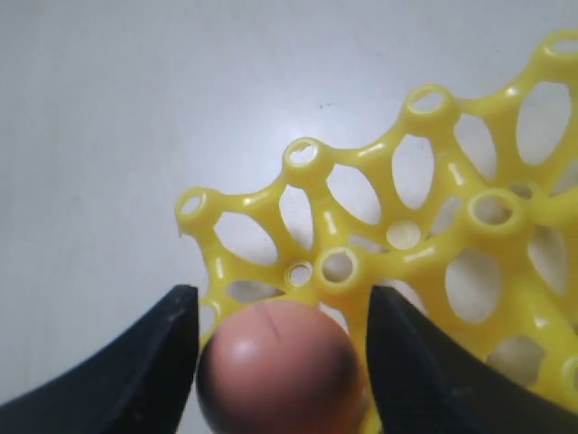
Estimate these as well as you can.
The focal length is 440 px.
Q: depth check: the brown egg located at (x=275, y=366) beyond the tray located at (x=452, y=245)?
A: No.
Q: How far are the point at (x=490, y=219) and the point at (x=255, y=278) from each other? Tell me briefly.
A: It's about 8.9 cm.
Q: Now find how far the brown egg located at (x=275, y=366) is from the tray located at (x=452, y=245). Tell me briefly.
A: Just about 7.3 cm.
